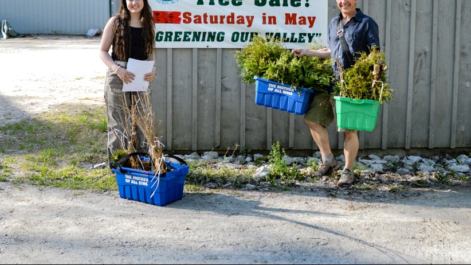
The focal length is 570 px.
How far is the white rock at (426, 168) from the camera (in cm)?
675.4
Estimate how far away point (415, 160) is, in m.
7.17
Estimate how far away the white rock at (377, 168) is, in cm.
670.9
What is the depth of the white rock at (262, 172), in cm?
626.2
